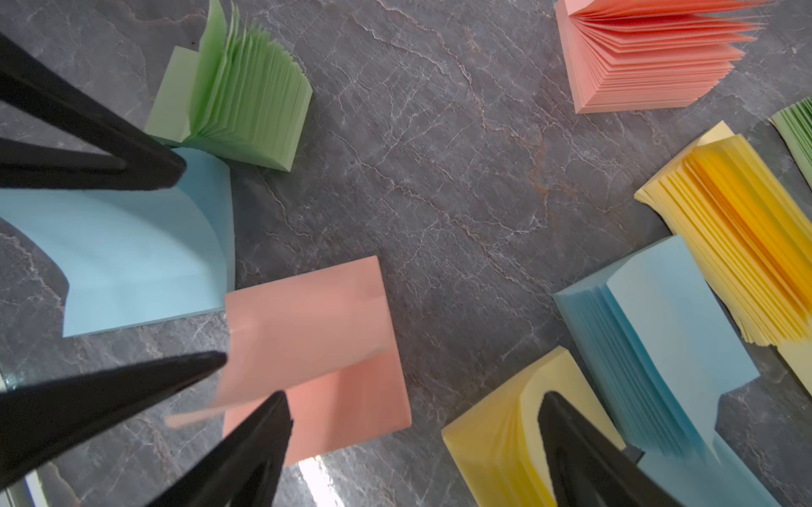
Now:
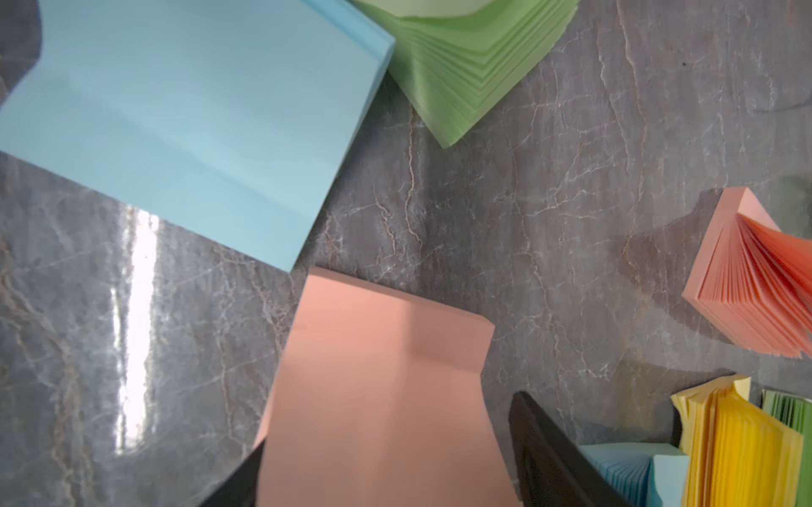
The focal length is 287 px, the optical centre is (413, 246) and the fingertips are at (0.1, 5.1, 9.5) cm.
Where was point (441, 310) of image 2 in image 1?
[327, 271]
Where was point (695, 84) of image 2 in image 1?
out of view
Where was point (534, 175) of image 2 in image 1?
[366, 136]
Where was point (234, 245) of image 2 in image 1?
[191, 312]
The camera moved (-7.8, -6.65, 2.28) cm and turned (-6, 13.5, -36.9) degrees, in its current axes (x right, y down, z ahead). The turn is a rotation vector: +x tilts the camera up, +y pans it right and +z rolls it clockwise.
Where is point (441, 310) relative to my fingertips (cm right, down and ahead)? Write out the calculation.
In image 1: (327, 271)
Lens distortion: small
Corrected for the turn = (327, 271) rotated by (6, -13.5, 36.9) degrees = (263, 158)
Shift in x = 263 − 441 = -178 px
Pixels from centre = 263 − 413 = -150 px
Depth = (focal length × move right − pixels from centre × move ahead) / shift = (287 × (-7.8) − (-150) × 2.28) / (-178) = (-2238.6 − (-342)) / (-178) = -1896.6 / (-178) = 10.7 cm
Right of the camera ≈ 1.1 cm
Down from the camera ≈ 2.2 cm
From the fingertips = (right, down, depth) − fingertips = (1.1, 2.2, 10.7) − (0.1, 5.1, 9.5) = (1.0, -2.9, 1.2) cm
Between the fingers? no
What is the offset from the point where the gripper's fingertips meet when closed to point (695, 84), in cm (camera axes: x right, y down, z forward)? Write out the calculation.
In image 1: out of view, so can't triangulate
Estimated depth ≈ 18.6 cm
Right of the camera ≈ 18.4 cm
Down from the camera ≈ -9.9 cm
From the fingertips = (right, down, depth) − fingertips = (18.4, -9.9, 18.6) − (0.1, 5.1, 9.5) = (18.3, -15.0, 9.1) cm
Between the fingers? no
